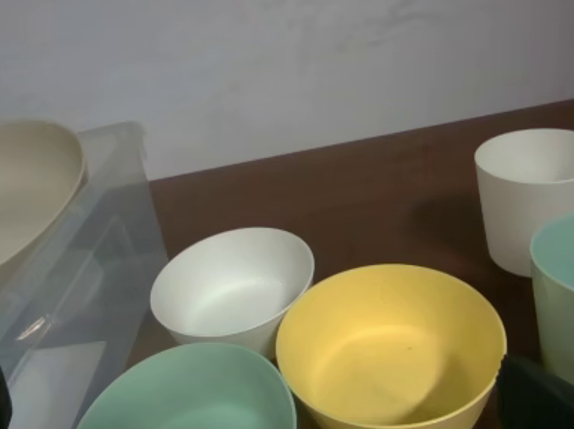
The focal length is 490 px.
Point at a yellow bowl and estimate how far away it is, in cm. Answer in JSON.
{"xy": [391, 335], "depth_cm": 31.7}
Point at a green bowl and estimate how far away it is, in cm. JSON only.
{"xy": [190, 420], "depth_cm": 29.6}
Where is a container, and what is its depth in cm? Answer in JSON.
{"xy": [540, 166], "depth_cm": 34.4}
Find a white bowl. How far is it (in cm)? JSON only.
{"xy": [225, 288], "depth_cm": 40.1}
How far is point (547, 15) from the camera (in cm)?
51.5
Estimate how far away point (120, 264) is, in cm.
35.5
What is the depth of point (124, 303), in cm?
36.2
